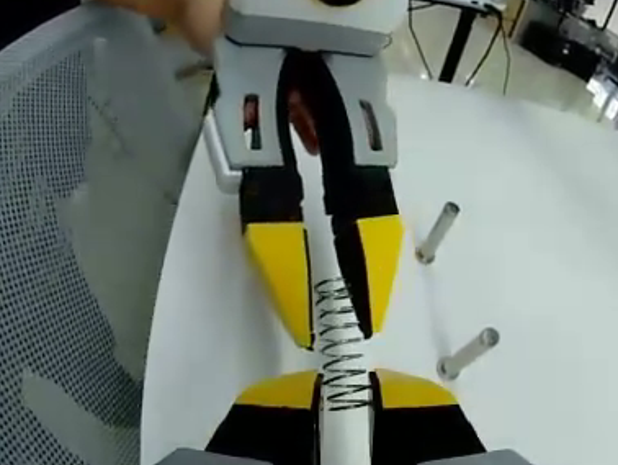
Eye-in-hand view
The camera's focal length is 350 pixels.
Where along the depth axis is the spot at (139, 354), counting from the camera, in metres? It's about 0.231 m away.
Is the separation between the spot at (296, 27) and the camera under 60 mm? no
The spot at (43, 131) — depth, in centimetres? It's 18.2 cm away.
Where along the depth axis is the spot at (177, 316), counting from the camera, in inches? Around 8.6 in.
